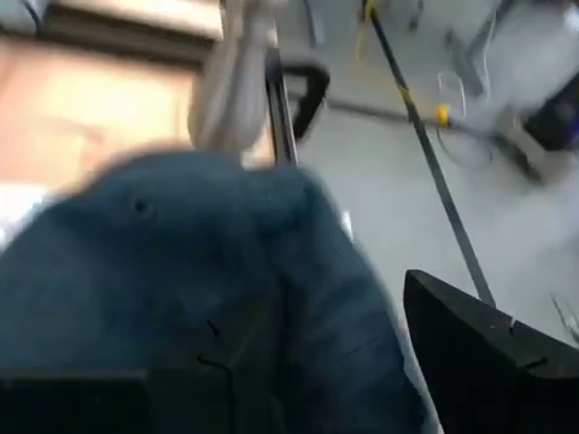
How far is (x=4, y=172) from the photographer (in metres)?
0.370

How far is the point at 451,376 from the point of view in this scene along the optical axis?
3.06 inches

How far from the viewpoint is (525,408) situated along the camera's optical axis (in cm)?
5.6

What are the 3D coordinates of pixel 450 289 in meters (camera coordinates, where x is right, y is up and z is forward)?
(0.037, -0.017, 0.088)

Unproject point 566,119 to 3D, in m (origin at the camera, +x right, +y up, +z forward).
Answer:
(1.425, 0.500, 1.943)

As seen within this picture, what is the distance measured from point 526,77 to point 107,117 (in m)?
3.138

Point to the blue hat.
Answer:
(159,277)

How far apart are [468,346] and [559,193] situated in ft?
8.268

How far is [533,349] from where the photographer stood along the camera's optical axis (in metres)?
0.061

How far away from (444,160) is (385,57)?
2.779 ft

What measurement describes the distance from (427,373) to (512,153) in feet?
8.103

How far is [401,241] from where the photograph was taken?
61.35 inches

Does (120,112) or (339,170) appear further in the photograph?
(339,170)

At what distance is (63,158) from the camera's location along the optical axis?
0.399 m

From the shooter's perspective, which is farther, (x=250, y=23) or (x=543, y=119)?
(x=543, y=119)

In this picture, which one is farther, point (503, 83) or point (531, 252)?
point (503, 83)

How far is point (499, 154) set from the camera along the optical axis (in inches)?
84.24

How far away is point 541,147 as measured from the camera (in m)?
2.058
